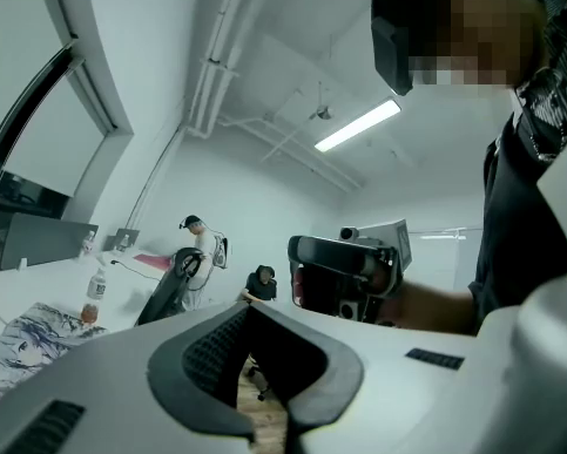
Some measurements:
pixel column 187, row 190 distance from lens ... 244 cm
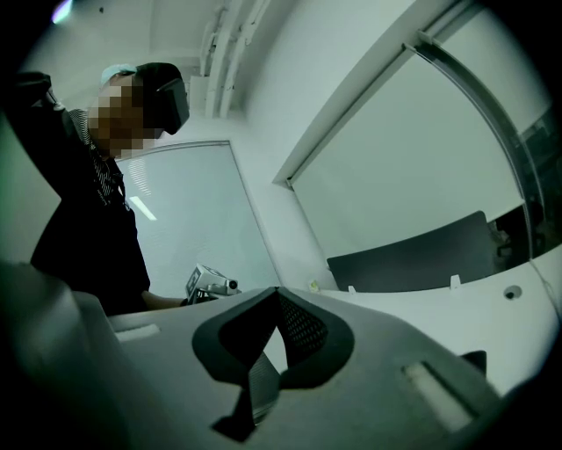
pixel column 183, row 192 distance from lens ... 89 cm
